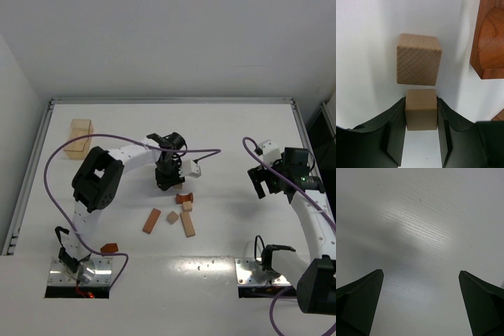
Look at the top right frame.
Prompt: Report the depth value at the reddish arch block at pixel x=496, y=38.
Response: ~4.0 inches

Prompt: Farther one, the surface at x=403, y=62 or the small tan cube at pixel x=421, y=109?
Response: the small tan cube at pixel x=421, y=109

Prompt: From the camera's point of view, is the surface at x=452, y=32 or the surface at x=427, y=96 farther away?
Response: the surface at x=427, y=96

Prompt: What's the camera's distance to the surface at x=403, y=61?
Response: ~3.6 inches

Prompt: What's the straight distance from the reddish arch block at pixel x=496, y=38 over to the small tan cube at pixel x=421, y=109?
Response: ~3.3 inches

Prompt: Checking: how far is the surface at x=488, y=62 from the surface at x=347, y=78?
Response: ~5.0 inches

